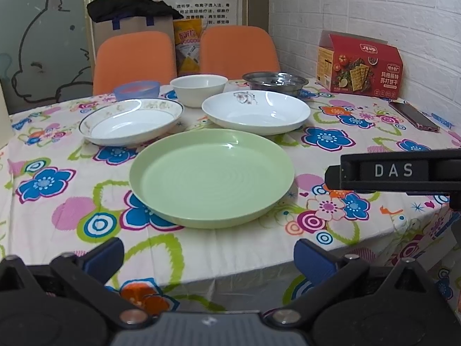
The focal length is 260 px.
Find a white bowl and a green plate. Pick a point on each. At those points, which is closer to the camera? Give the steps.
White bowl: at (192, 89), depth ≈ 45.2 cm
Green plate: at (214, 178), depth ≈ 29.3 cm
Compare the depths: 29.3 < 45.2
Answer: green plate
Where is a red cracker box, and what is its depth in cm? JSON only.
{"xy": [354, 64], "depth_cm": 54.8}
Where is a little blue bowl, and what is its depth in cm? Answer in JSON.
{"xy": [142, 92], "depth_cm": 46.7}
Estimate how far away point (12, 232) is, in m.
0.216
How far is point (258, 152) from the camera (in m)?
0.332
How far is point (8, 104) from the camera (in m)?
1.344
